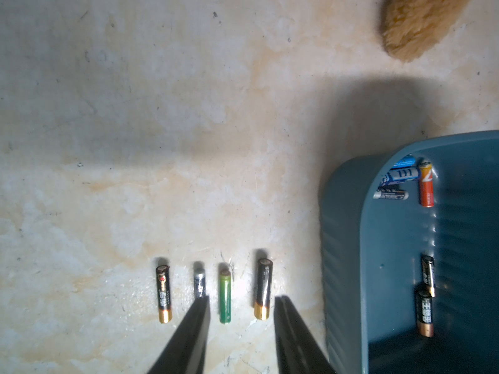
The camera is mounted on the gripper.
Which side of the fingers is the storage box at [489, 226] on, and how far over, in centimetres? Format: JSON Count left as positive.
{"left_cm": -22.5}
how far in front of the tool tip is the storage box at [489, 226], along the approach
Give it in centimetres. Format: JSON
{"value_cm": 9.5}
